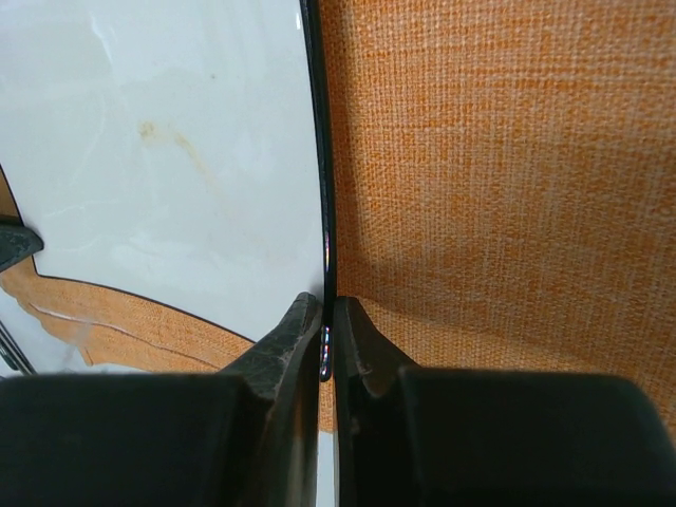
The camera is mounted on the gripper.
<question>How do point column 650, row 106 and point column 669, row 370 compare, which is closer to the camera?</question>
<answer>point column 650, row 106</answer>
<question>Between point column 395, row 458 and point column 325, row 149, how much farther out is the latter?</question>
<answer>approximately 10.1 centimetres</answer>
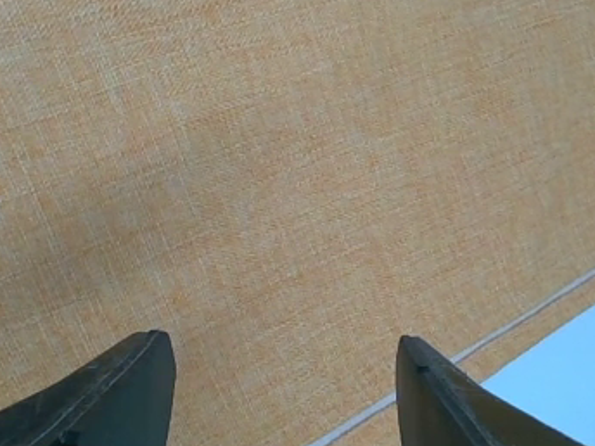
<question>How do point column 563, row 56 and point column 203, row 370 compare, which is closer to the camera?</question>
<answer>point column 203, row 370</answer>
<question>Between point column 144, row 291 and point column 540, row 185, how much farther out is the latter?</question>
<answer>approximately 9.8 centimetres</answer>
